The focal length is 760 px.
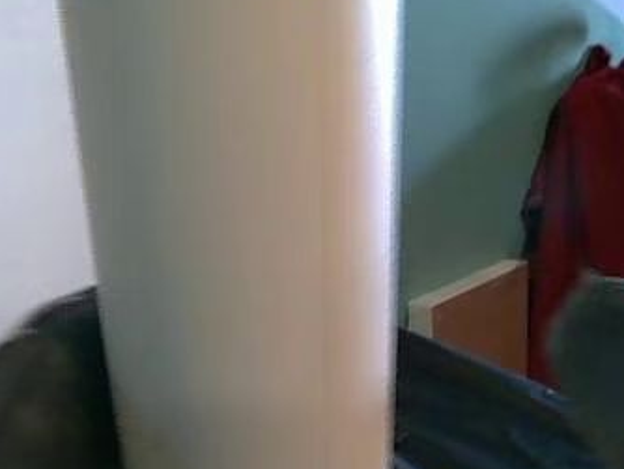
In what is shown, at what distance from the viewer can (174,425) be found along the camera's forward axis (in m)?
0.075

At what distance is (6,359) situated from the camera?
7.2 centimetres

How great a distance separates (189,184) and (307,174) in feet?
0.035

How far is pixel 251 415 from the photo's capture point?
7.3 cm

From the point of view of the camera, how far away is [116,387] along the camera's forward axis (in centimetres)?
7.7

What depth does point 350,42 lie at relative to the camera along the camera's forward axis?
68 millimetres

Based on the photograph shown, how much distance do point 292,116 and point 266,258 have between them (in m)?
0.013

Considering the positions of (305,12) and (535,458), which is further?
(535,458)

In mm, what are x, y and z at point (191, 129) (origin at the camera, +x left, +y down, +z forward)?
(10, -9, 67)

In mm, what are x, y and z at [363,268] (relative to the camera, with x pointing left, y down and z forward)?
(-5, 3, 75)

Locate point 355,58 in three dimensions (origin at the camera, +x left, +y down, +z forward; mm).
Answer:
(-4, -16, 69)

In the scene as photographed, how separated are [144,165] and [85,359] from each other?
0.073 ft

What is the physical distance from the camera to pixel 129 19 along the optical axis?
0.066m

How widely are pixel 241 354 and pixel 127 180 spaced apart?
1.9 centimetres

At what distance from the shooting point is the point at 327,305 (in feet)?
0.239

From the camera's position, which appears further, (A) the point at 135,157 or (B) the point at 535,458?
(B) the point at 535,458

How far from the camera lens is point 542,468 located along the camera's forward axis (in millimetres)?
657

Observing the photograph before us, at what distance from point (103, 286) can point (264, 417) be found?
2.1 centimetres

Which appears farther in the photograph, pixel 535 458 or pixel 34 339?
pixel 535 458

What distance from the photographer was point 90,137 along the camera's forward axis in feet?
0.237
